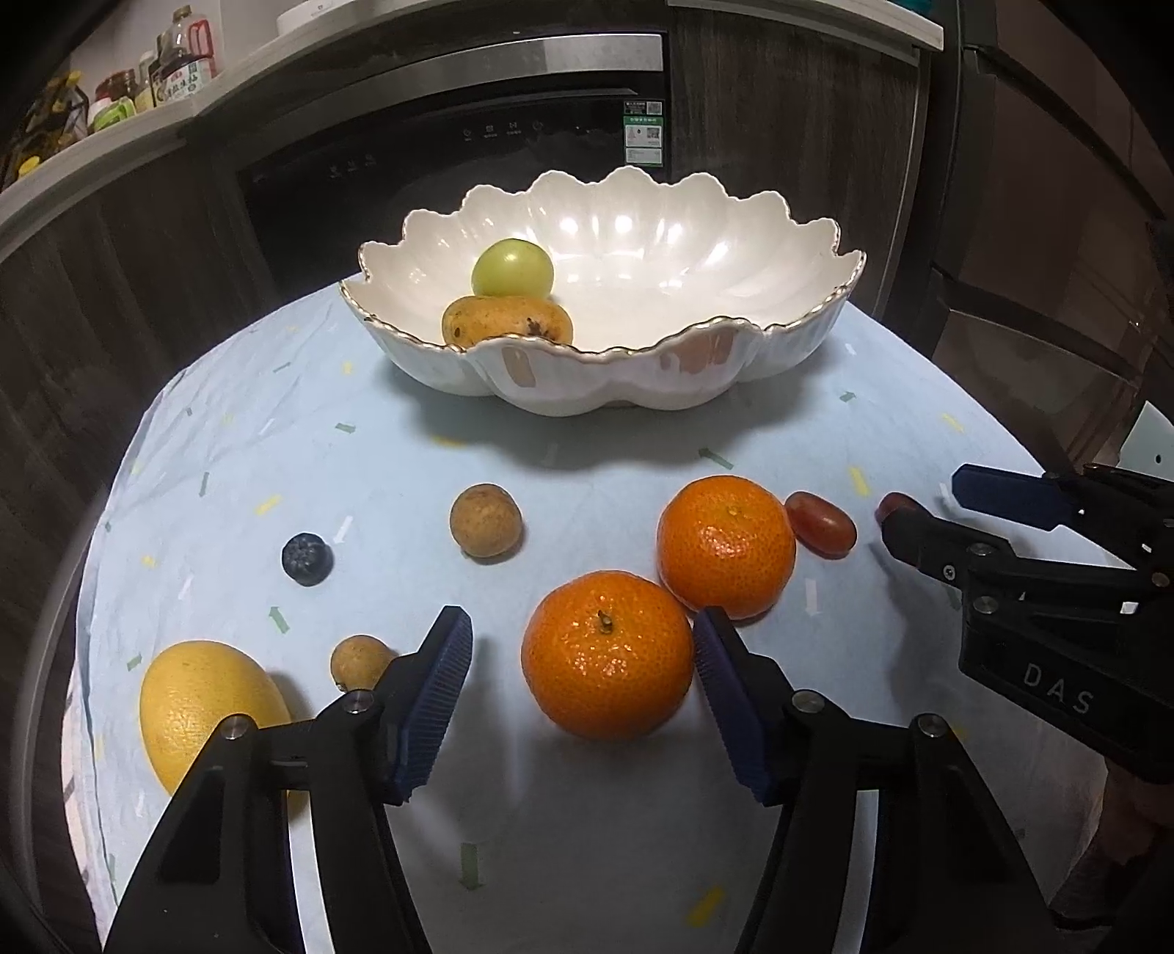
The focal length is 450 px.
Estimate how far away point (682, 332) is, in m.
0.125
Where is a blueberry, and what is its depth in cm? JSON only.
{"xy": [307, 561], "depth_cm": 15.2}
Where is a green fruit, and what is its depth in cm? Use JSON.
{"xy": [511, 266], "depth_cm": 22.3}
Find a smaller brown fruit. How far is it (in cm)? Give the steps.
Position in the image: (483, 518)
Edges: (468, 488), (501, 554)
Apparent span = √((501 - 468)² + (554 - 488)²) = 74 px
Actual span ≈ 2.6 cm
Distance from the camera = focal length × actual span / apparent span = 450 × 2.6 / 74 = 15.8 cm
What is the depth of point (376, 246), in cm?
22.4
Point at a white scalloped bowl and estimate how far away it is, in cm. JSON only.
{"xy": [687, 289], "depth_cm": 27.3}
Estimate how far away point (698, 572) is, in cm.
12.4
